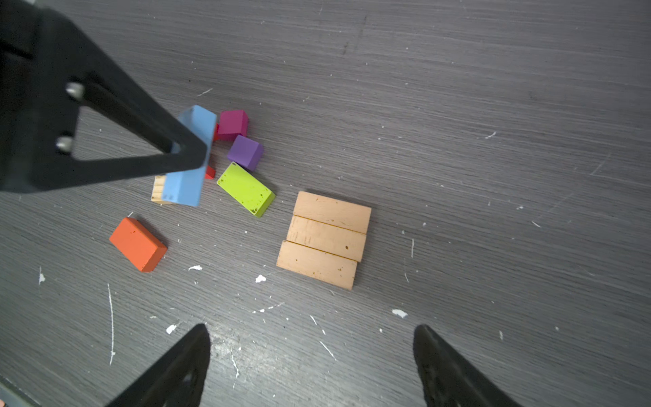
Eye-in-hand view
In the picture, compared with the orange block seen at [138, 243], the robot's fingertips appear lower.
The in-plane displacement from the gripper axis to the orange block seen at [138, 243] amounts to 18.8 cm to the left and 6.0 cm down.
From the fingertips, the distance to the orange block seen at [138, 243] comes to 24.4 cm.
